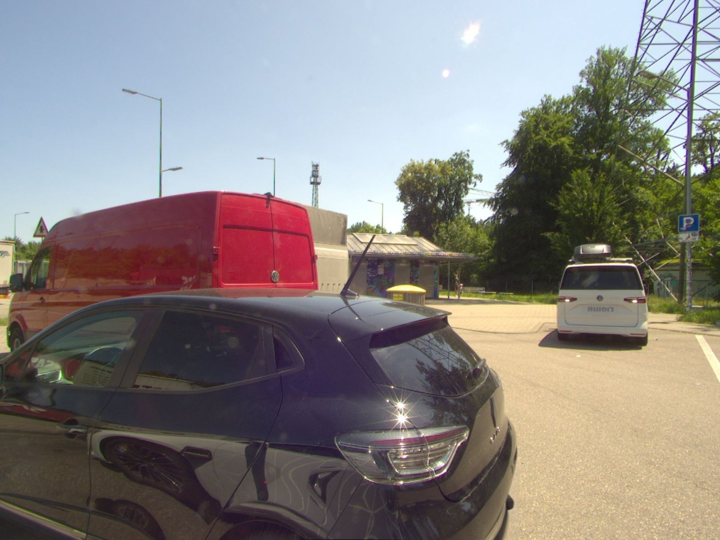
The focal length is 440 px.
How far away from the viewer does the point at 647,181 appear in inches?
2122

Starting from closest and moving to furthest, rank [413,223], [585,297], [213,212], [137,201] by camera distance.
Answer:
[213,212], [137,201], [585,297], [413,223]

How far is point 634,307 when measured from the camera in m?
9.80

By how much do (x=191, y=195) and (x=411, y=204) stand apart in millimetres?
64871

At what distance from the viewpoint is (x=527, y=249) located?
2142 inches

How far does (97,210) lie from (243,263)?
3.00m

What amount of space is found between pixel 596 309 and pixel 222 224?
8.73 metres

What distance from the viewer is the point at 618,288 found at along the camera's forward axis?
9919 mm

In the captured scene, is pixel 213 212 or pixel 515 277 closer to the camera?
pixel 213 212

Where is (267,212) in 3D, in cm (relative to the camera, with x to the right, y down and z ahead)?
(-116, -69, 548)

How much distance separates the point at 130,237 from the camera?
5811mm

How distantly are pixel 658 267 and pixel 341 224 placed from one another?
132 feet

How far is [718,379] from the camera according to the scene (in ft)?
22.3

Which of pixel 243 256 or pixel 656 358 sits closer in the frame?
pixel 243 256

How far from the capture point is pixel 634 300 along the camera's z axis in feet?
32.3

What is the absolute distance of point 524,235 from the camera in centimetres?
5310

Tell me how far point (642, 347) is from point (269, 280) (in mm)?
9023

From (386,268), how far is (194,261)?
25.0 m

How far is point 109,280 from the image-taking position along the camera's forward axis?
6032 mm

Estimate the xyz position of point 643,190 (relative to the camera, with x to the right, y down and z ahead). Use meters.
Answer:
(31.85, -8.62, 50.72)

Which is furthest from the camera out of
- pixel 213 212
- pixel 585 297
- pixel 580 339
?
pixel 580 339

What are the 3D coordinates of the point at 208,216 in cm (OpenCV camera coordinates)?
(-172, -58, 497)
